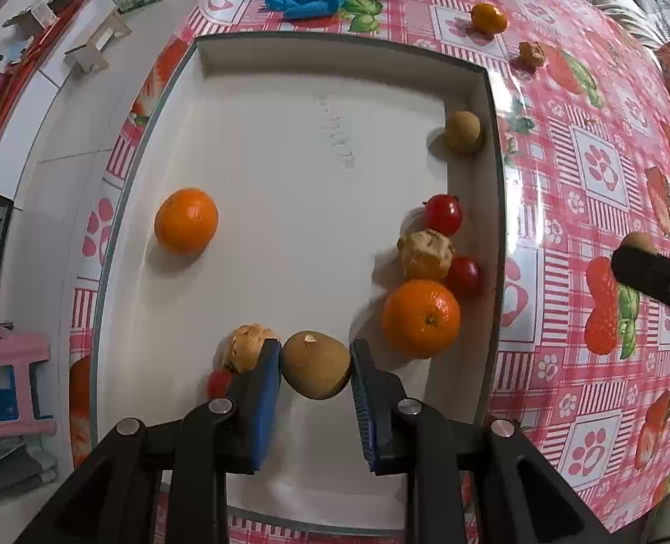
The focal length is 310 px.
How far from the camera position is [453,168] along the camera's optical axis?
180 mm

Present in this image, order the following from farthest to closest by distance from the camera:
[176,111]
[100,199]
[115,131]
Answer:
[115,131] → [176,111] → [100,199]

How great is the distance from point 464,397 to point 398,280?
2.97 inches

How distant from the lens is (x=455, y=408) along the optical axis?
152mm

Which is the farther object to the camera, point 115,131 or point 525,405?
point 115,131

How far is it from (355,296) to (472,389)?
0.082 metres

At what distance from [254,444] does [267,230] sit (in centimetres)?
12.6

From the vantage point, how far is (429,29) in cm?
20.4

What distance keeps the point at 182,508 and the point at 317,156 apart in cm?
18.1

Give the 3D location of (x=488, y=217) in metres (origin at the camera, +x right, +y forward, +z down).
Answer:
(0.087, 0.158, -0.031)

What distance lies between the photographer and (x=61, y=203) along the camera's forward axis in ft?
2.474

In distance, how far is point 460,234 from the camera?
0.174 meters

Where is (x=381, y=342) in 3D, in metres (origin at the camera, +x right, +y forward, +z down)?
(0.026, 0.164, 0.039)

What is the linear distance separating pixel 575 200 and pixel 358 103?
0.594 feet

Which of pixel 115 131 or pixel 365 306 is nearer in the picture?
pixel 365 306

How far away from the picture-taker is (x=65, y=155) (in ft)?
2.563

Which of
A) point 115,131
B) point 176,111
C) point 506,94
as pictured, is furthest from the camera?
point 115,131

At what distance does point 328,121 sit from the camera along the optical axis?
18.2 centimetres

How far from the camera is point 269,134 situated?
180mm

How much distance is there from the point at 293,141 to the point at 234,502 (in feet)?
0.750

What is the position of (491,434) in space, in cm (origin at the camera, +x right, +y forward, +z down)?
(4.1, 6.4, 4.2)

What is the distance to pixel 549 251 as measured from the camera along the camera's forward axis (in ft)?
0.577
